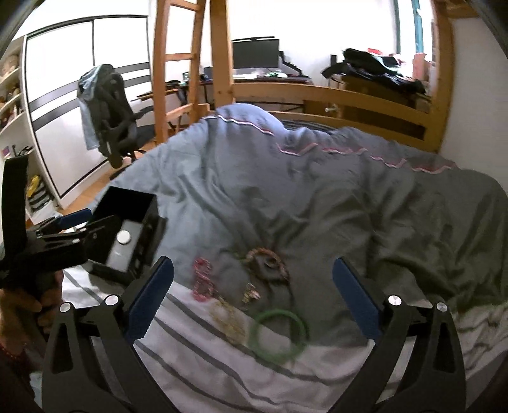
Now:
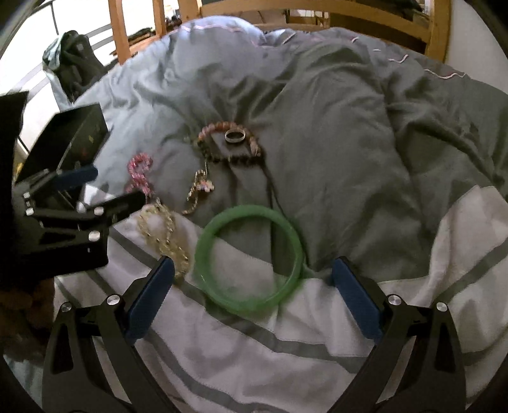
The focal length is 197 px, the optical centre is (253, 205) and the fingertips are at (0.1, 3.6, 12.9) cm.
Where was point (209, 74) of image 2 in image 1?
[250, 197]
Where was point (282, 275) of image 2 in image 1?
[294, 343]
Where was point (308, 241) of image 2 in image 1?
[309, 329]
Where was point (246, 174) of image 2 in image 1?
[277, 290]
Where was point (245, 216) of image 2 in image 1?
[276, 314]
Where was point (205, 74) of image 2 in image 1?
[247, 196]
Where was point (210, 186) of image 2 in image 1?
[258, 296]
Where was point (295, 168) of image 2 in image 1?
[307, 291]
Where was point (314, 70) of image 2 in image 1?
[327, 217]
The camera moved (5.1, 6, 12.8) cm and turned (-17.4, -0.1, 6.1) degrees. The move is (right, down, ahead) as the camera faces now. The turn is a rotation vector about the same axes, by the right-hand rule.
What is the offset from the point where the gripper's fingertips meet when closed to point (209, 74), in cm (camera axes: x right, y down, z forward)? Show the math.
Match in image 1: (250, 197)
Lens distortion: too large to triangulate
Depth by eye ≈ 22.9 cm
Right of the camera ≈ -6.3 cm
Down from the camera ≈ -18.6 cm
From the fingertips = (right, down, depth) − fingertips = (-6.3, -18.6, 22.9) − (0.1, 3.6, 12.9) = (-6.4, -22.2, 10.0) cm
Is that point where the fingertips would close? no
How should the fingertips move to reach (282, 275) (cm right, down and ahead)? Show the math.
Match in image 1: (294, 343)
Lens distortion: too large to triangulate
Depth by eye ≈ 11.9 cm
Right of the camera ≈ 1.8 cm
Down from the camera ≈ 4.5 cm
From the fingertips = (right, down, depth) − fingertips = (1.8, 4.5, 11.9) − (0.1, 3.6, 12.9) = (1.7, 0.9, -1.0) cm
Is that point where the fingertips would close? yes
